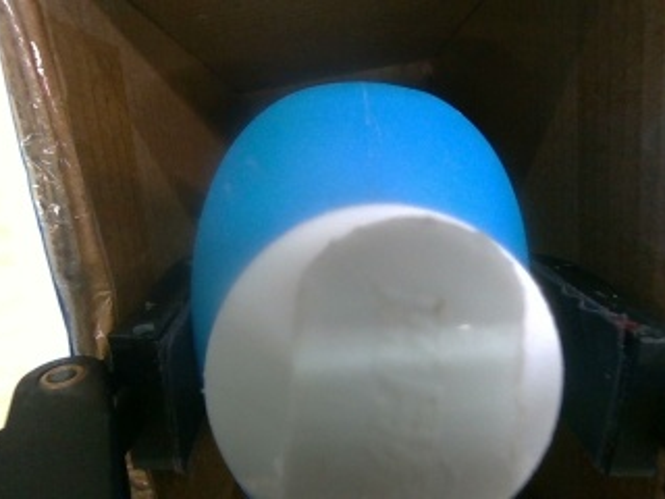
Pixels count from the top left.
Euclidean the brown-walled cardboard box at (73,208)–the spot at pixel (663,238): 0.091 meters
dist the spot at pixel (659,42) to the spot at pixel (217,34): 0.088 meters
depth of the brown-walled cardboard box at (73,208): 0.067 meters
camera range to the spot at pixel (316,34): 0.136 meters
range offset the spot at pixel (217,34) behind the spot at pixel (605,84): 0.024 meters
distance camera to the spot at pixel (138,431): 0.066 meters
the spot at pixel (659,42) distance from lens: 0.069 meters
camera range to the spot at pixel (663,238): 0.072 meters
